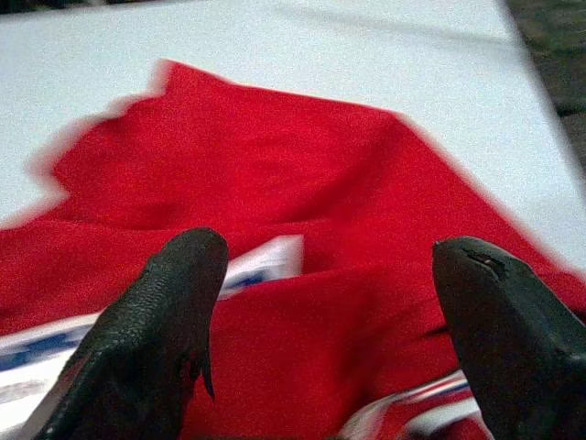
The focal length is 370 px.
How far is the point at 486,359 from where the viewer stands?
2.91 inches

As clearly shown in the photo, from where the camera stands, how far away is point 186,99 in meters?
0.267

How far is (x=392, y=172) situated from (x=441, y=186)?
27 millimetres

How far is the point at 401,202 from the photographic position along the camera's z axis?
192 millimetres

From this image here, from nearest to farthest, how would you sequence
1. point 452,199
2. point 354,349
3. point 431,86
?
point 354,349, point 452,199, point 431,86

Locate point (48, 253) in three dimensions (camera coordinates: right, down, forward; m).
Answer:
(-0.123, 0.016, 0.186)

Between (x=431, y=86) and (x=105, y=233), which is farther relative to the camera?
(x=431, y=86)

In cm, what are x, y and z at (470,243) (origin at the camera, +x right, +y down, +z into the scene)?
(4.1, 0.5, 8.7)

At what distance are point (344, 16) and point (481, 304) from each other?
0.326 m

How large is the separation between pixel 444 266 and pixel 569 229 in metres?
0.127

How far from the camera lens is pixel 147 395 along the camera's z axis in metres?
0.061

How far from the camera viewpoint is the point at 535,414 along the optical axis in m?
0.061

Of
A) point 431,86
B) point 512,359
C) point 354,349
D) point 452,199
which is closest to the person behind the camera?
point 512,359

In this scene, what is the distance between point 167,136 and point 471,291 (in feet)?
0.720

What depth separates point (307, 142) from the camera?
0.223 m

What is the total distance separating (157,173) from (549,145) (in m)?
0.231

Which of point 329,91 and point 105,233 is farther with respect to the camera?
point 329,91

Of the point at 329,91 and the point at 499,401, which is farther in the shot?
the point at 329,91

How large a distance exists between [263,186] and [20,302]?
5.08 inches

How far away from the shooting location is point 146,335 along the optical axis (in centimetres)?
5.9

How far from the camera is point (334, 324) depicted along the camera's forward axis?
145 mm

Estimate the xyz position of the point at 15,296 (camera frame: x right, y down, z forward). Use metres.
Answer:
(-0.131, 0.035, 0.174)

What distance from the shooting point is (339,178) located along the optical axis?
7.85 inches
